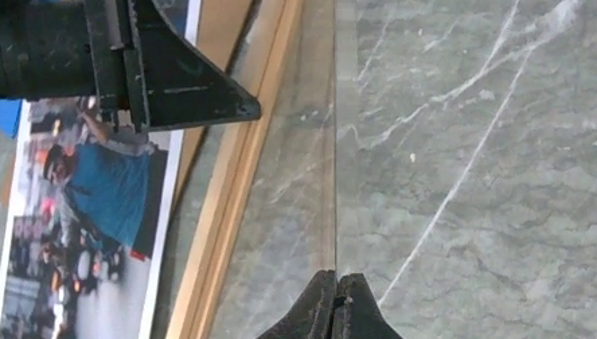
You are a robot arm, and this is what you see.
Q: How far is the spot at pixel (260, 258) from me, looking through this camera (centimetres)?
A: 40 cm
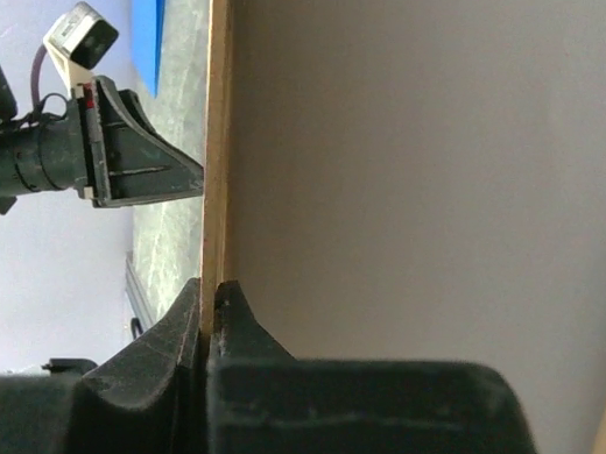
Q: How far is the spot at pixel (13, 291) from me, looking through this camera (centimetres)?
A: 76 cm
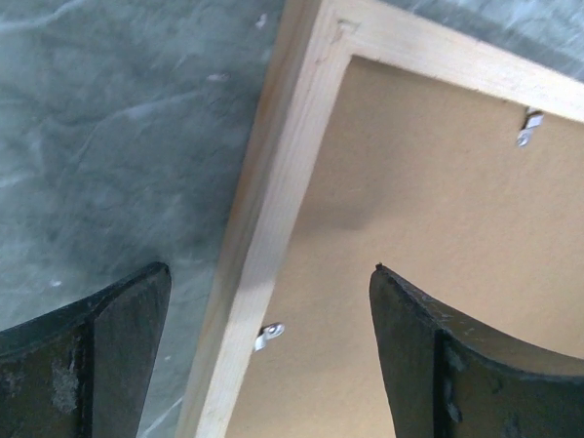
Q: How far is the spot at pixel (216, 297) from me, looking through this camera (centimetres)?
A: 17 cm
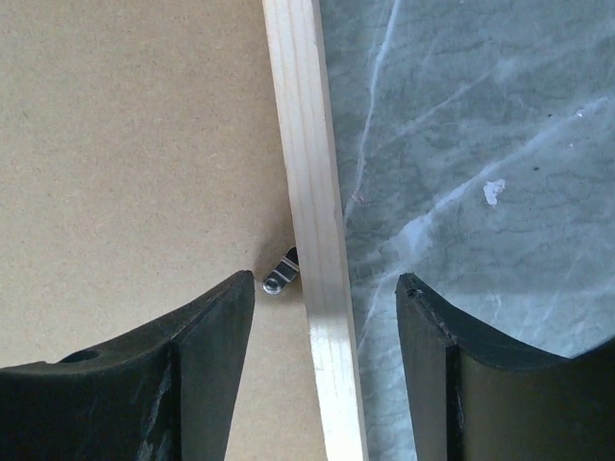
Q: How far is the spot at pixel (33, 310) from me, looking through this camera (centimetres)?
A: 19 cm
